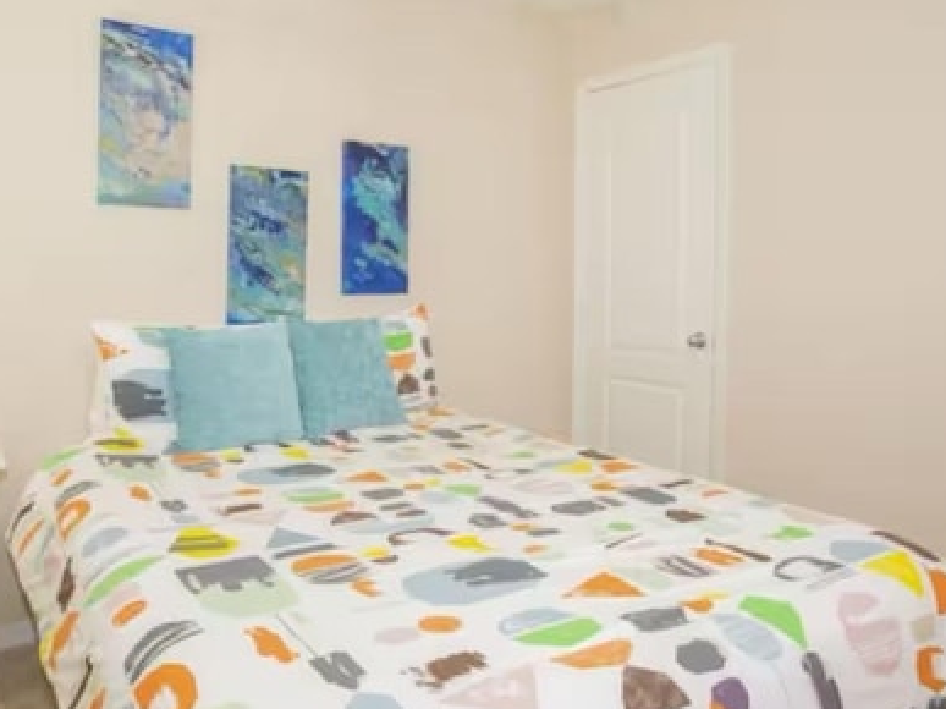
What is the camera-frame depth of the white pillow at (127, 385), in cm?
241.6
